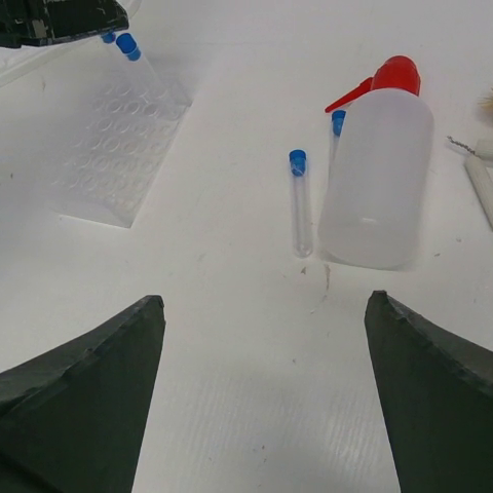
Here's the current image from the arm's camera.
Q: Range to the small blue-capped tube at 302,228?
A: 12.3 inches
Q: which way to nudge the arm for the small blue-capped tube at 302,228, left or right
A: Right
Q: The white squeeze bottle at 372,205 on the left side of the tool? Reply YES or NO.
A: NO
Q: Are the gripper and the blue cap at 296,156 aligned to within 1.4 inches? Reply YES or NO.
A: NO
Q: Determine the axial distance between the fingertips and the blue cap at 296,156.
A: 7.1 inches
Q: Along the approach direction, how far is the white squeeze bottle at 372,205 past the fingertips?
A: 3.8 inches
